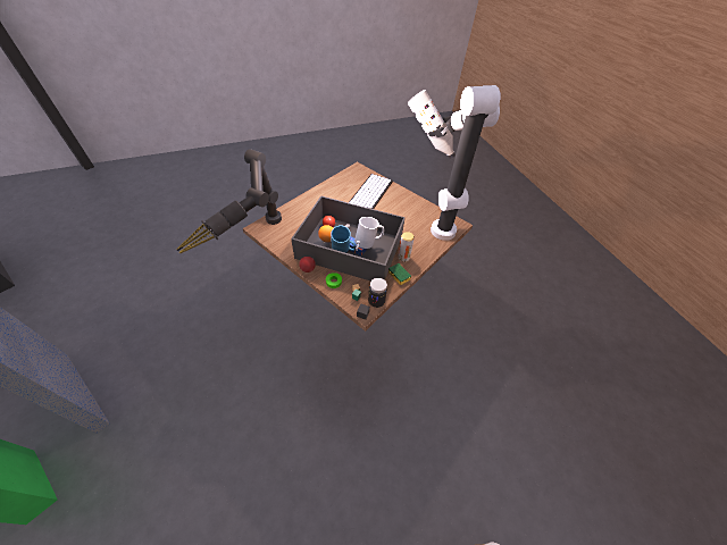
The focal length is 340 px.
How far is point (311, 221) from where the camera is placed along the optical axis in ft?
4.999

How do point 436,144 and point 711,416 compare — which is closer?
point 436,144

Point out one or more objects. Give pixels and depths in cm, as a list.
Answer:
- mug (367, 234): 140.9 cm
- bottle (432, 122): 146.2 cm
- keyboard (372, 191): 176.2 cm
- jar (377, 292): 124.5 cm

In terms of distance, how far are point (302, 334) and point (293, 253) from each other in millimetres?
943

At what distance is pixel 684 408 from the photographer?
2.033 metres

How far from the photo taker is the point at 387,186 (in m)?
1.798

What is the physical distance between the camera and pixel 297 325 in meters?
2.286

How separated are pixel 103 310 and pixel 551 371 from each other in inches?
116.76

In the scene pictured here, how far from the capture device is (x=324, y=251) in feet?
4.477

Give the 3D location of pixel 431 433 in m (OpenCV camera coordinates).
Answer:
(0.374, 0.891, 1.885)

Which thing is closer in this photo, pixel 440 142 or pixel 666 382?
pixel 440 142

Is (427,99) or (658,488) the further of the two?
(658,488)

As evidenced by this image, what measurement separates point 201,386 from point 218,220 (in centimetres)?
126.1

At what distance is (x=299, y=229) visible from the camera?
4.640ft

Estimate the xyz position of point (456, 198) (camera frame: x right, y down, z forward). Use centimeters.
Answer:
(38.6, -31.0, 141.8)

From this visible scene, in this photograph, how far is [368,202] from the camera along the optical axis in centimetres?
170.3

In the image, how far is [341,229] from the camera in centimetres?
141.6

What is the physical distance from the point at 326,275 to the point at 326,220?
0.279 meters
